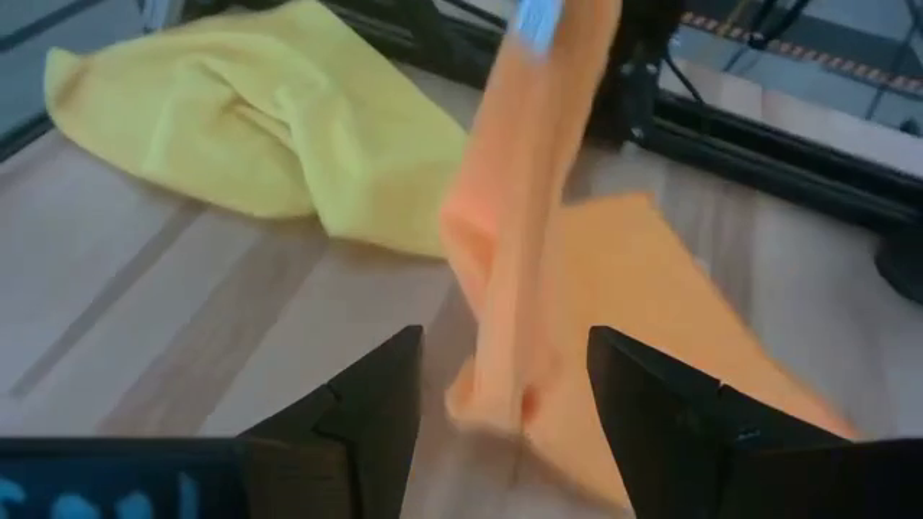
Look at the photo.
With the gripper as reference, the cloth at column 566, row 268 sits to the right.
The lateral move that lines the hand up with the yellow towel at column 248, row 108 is 18 cm left.
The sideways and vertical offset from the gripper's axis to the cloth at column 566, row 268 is 6 cm right and 6 cm down.
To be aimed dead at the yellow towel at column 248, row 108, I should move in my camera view up.
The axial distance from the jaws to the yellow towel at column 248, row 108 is 29 cm.
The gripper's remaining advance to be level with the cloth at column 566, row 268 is 21 cm.
